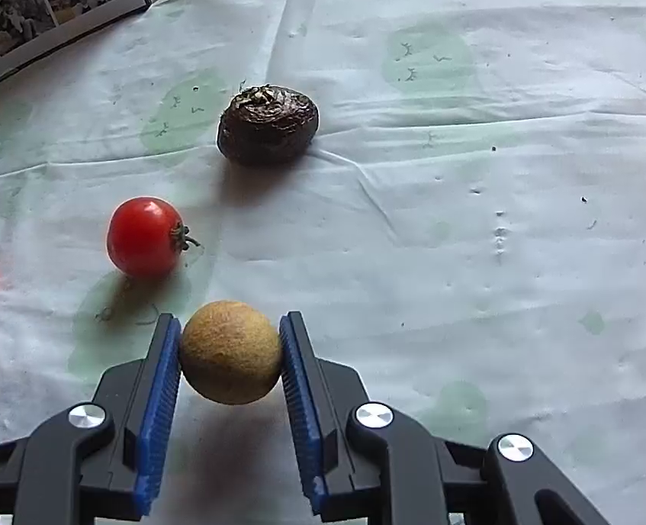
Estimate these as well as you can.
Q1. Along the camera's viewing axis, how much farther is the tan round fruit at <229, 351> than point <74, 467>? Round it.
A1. 0.05 m

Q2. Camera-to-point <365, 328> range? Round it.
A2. 0.14 m

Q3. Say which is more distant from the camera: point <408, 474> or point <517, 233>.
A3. Point <517, 233>

